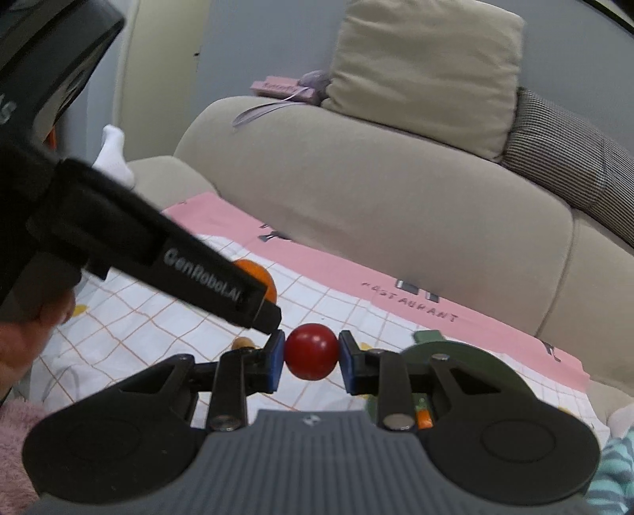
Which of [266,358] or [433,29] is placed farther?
[433,29]

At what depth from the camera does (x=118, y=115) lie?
4.745 feet

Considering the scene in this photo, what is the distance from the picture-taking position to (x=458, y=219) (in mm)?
487

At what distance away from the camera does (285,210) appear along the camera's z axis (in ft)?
1.970

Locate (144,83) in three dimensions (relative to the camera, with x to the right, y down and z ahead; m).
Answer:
(-1.130, -1.237, 1.482)

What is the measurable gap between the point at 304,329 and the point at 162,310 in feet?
0.862

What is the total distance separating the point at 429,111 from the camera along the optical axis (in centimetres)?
50.4

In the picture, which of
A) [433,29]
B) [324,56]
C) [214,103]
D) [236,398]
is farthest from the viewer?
[214,103]

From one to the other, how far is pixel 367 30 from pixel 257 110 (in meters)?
0.324

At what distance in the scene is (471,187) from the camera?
1.573 ft

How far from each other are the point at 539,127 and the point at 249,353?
680 millimetres

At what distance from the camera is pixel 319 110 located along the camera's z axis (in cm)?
60.5

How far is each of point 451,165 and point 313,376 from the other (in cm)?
51.1

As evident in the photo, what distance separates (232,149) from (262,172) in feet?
0.368

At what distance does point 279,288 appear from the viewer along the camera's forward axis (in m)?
0.417

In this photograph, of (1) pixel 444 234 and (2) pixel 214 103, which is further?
(2) pixel 214 103

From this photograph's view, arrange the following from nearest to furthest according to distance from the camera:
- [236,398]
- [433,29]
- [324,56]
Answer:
[236,398] → [433,29] → [324,56]

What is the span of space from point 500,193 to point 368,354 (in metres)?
0.515

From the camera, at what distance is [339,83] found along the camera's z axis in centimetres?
57.3

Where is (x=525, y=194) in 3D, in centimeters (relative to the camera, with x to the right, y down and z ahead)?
(40.7, -13.8, 45.0)

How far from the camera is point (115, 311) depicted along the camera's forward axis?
1.017 ft

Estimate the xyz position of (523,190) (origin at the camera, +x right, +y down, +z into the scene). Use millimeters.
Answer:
(406, -147, 453)

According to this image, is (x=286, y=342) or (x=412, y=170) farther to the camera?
(x=412, y=170)
